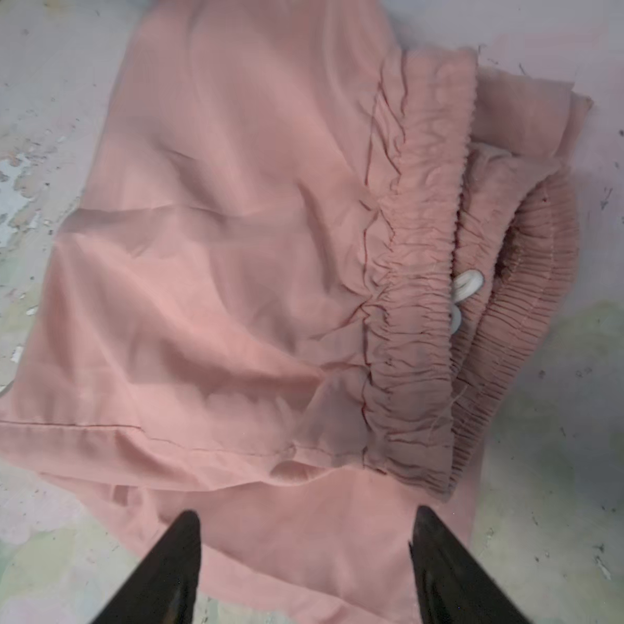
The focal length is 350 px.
**Question:** Would a small pan to the right move the gathered waistband at pixel (415, 302) closer to the edge of the picture?
**Answer:** no

**Question:** If this image were projected onto a see-through screen, is the white drawstring at pixel (465, 284) on the left or right for viewers on the projector's side?
**Answer:** right

